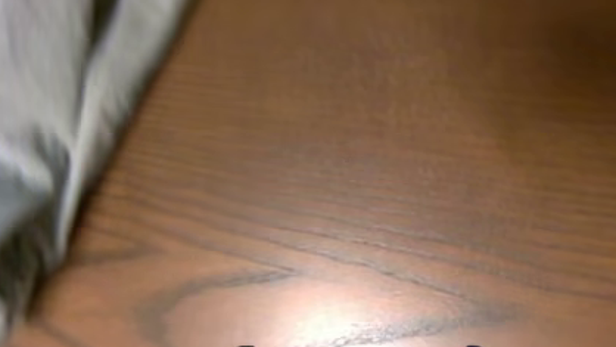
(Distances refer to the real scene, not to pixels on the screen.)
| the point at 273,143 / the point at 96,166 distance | 4 inches |
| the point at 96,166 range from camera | 11 inches |
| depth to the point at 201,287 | 10 inches |
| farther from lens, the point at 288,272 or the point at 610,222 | The point at 288,272 |
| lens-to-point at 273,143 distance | 10 inches |
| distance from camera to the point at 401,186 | 9 inches |
